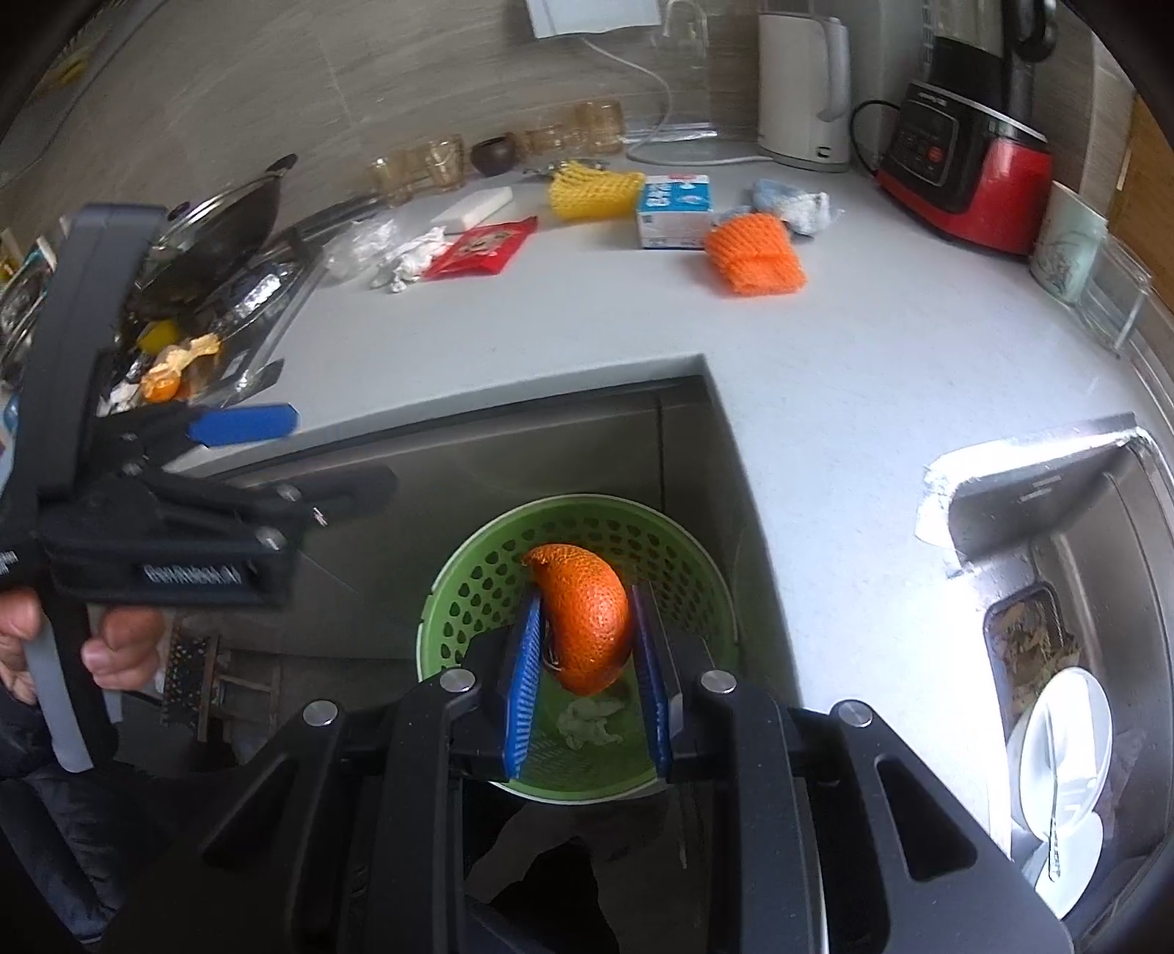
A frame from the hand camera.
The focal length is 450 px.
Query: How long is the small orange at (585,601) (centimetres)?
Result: 4.0 cm
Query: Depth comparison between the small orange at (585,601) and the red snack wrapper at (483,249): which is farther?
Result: the red snack wrapper
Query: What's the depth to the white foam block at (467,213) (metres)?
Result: 0.449 m
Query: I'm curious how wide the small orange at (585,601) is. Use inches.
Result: 0.8 in
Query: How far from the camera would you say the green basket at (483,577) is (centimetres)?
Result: 43.2 cm
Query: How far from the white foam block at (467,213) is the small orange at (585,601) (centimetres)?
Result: 50.3 cm
